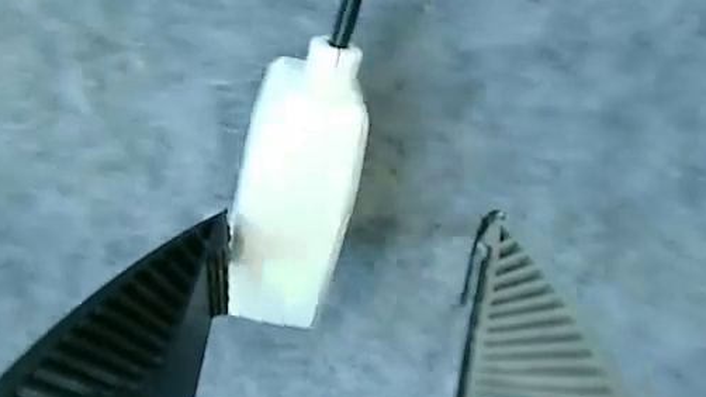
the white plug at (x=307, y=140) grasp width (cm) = 2.2
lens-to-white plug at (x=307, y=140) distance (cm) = 11.7
